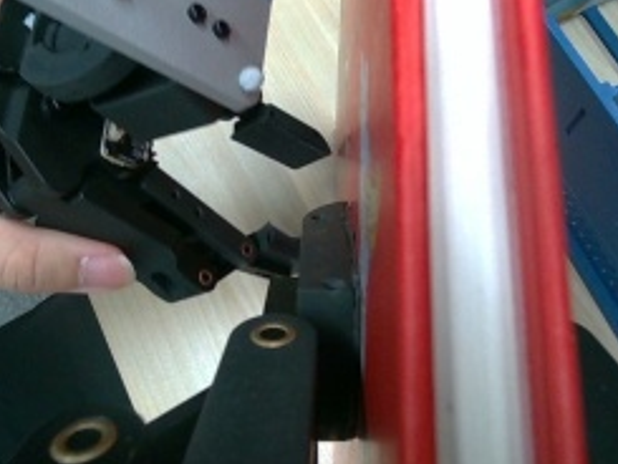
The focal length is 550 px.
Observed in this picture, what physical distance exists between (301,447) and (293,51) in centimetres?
28.6

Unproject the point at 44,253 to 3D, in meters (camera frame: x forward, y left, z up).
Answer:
(0.156, 0.074, -0.006)

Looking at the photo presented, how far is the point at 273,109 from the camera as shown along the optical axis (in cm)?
22.7

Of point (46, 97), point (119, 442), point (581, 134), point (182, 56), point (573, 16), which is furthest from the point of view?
point (573, 16)

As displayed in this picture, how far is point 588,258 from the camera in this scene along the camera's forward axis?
0.259m

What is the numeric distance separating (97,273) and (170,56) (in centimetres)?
7.8

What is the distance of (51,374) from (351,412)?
0.332m

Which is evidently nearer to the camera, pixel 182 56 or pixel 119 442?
pixel 119 442

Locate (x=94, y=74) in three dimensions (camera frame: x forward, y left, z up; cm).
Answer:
(12.2, 4.8, 3.5)

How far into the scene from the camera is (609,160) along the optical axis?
19.8 cm

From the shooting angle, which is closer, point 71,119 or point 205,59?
point 205,59

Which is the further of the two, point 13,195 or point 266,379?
point 13,195

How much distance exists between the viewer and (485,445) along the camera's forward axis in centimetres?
4.9

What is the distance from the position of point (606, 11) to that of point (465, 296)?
308mm

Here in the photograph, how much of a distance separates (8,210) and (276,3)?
221mm

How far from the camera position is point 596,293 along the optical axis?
0.841 ft

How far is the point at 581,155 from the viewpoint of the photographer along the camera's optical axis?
0.215 metres

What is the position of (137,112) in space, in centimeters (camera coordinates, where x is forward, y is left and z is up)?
(13.6, 4.3, 3.0)

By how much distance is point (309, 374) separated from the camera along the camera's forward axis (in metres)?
0.069

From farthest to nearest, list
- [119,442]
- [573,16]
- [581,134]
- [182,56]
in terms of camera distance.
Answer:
[573,16] > [581,134] > [182,56] > [119,442]

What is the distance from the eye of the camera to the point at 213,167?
11.99 inches

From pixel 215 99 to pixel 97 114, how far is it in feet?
0.167

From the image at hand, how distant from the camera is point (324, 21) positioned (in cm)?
31.4
